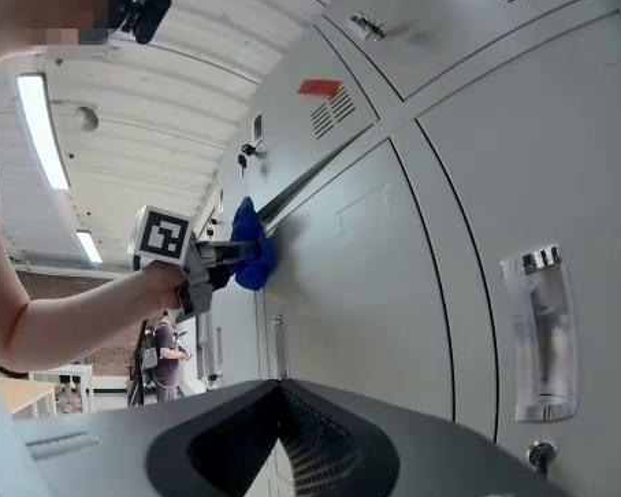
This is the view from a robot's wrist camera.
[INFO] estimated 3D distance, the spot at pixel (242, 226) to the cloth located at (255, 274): 8 centimetres.
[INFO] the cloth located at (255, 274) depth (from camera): 33 centimetres.
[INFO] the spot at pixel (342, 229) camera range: 23 centimetres.
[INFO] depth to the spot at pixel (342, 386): 19 centimetres.
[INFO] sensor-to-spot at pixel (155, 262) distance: 23 centimetres.
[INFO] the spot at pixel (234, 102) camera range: 145 centimetres.
